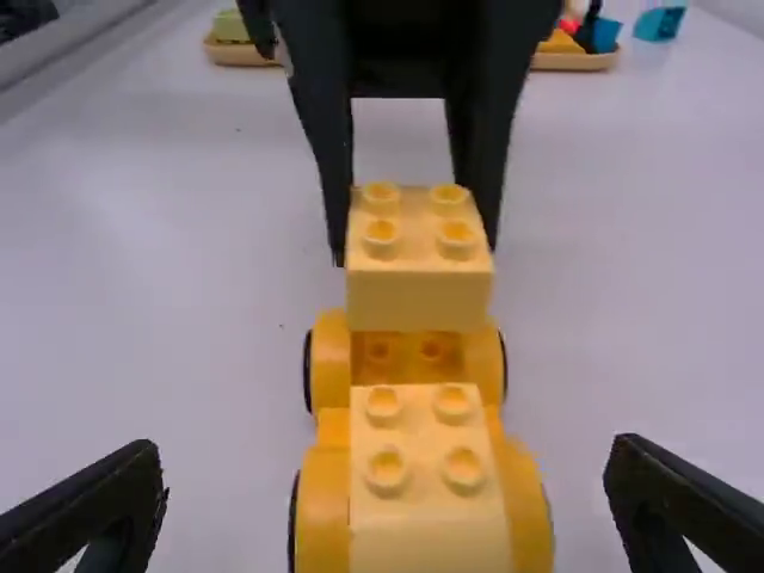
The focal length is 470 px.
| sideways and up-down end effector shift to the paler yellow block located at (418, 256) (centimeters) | 1 right, 3 up |
